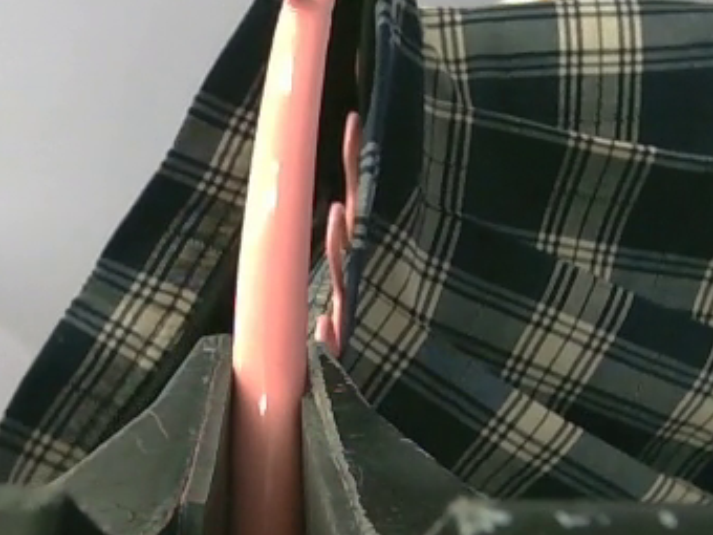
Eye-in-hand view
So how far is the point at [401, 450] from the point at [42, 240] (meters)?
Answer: around 1.018 m
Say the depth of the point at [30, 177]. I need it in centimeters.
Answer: around 96.3 cm
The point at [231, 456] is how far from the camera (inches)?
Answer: around 4.4 in
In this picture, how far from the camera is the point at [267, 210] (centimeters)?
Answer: around 13.3 cm
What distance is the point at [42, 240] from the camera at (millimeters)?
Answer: around 1025 mm
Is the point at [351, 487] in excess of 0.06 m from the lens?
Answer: yes
